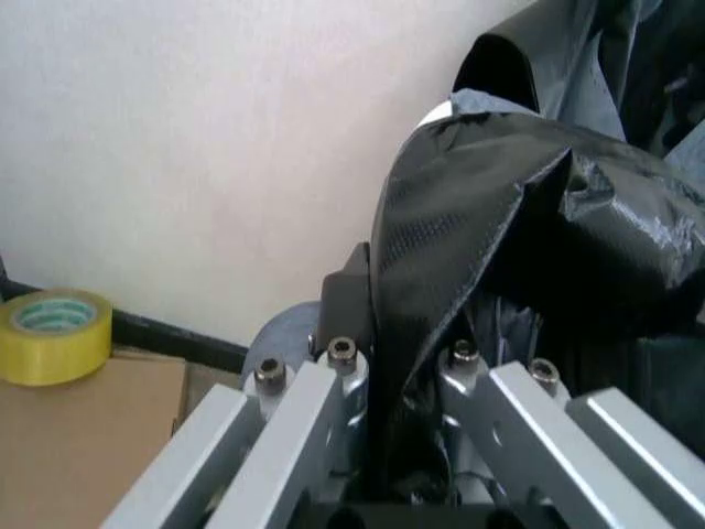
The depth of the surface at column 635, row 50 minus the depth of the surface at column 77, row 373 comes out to -0.143 m.
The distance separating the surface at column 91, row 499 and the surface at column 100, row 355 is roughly 0.135 m.
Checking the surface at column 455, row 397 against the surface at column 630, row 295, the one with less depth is the surface at column 455, row 397.
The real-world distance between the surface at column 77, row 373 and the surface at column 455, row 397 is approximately 0.495 m.
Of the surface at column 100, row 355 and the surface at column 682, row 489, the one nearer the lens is the surface at column 682, row 489.
